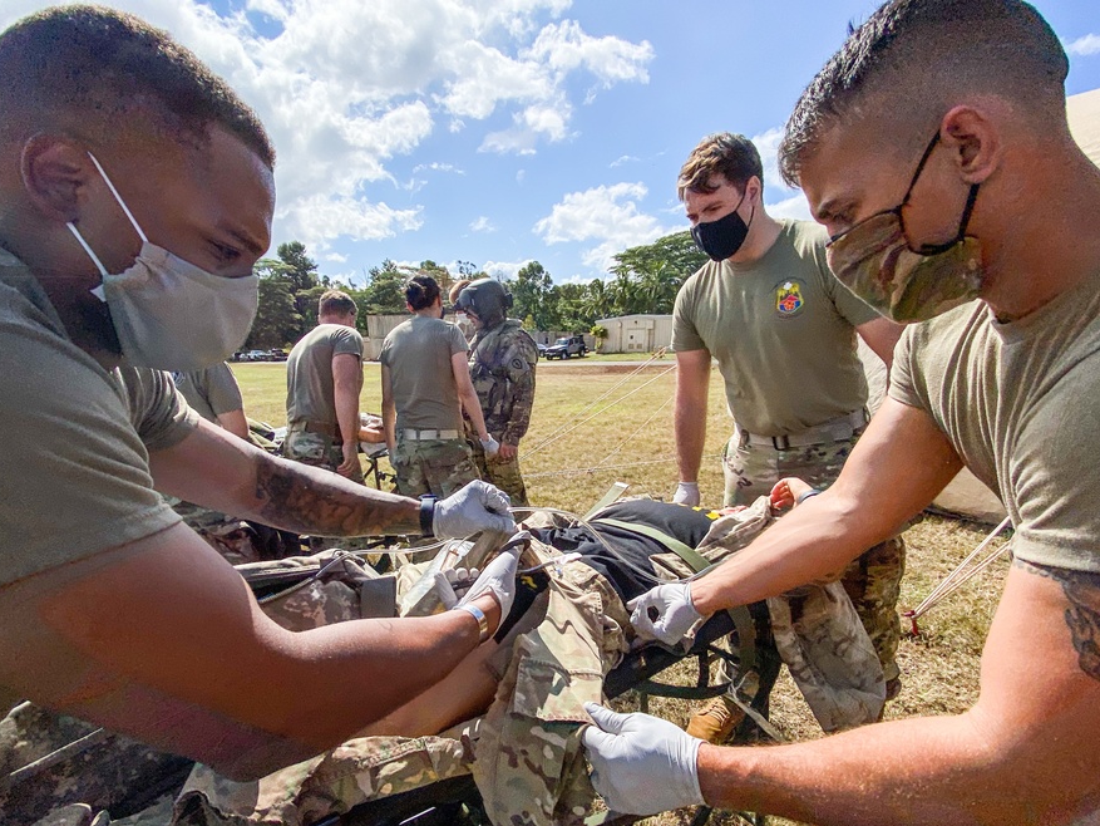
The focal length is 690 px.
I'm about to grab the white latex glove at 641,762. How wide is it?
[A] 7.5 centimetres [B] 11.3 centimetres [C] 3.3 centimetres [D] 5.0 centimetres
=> B
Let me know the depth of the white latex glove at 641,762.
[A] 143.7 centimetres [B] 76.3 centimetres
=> B
